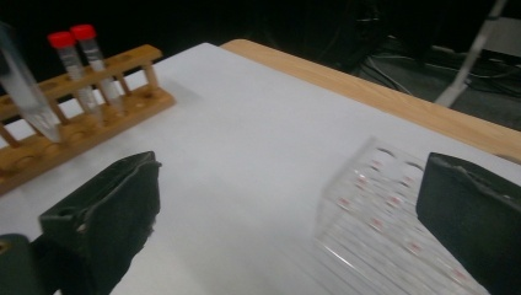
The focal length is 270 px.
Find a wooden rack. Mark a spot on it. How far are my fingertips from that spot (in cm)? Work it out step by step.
Where the fingertips would meet: pixel (281, 162), depth ≈ 11.2 cm
Wooden rack: pixel (31, 155), depth ≈ 31.9 cm
Forward = object depth - fingertip depth = 31.9 - 11.2 = 20.7 cm
Right of the fingertips ≈ -28.4 cm
Down from the fingertips ≈ 0.4 cm
Distance = √(forward² + right² + down²) = √(20.7² + (-28.4)² + 0.4²) = 35.1 cm
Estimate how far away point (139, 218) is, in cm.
7.6
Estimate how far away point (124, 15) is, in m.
1.02
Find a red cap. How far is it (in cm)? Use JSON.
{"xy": [84, 32], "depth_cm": 29.4}
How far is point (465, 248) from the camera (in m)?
0.07
